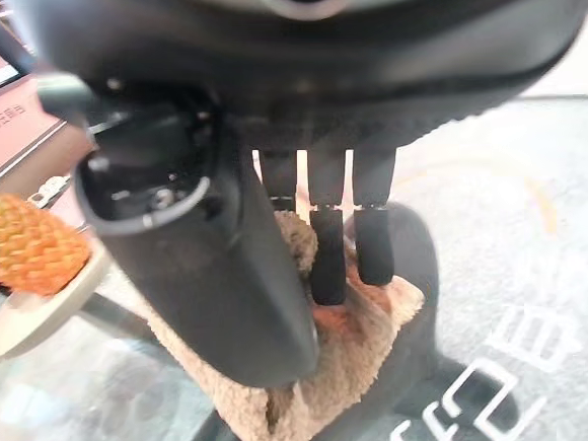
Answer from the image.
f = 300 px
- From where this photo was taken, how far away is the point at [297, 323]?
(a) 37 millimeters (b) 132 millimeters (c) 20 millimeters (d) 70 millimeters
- d
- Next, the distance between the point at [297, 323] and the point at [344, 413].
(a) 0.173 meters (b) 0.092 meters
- b
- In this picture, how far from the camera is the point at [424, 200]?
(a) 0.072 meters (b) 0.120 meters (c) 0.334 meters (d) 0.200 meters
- d
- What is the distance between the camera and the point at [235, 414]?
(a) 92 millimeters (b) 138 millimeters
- a
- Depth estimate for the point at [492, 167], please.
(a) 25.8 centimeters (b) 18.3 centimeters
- b
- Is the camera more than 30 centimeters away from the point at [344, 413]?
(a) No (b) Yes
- a
